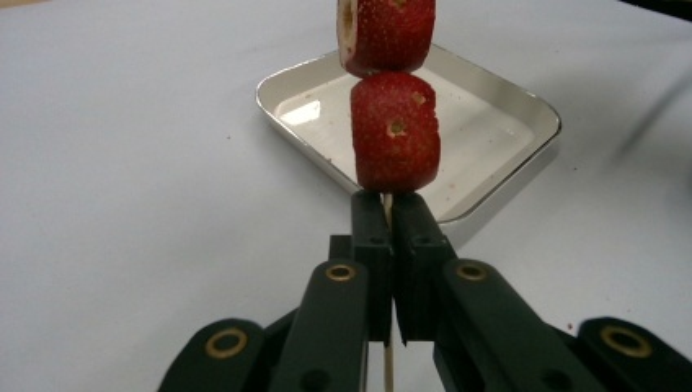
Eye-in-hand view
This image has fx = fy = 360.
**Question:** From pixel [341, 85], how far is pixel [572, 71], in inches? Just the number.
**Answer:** 8.0

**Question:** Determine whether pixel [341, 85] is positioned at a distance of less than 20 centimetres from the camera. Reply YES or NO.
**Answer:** NO

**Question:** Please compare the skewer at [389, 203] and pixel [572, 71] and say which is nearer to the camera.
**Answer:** skewer at [389, 203]

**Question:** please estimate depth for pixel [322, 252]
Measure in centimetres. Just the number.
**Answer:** 16.4

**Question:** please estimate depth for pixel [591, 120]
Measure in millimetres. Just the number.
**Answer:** 253

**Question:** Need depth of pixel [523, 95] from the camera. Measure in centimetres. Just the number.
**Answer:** 23.7

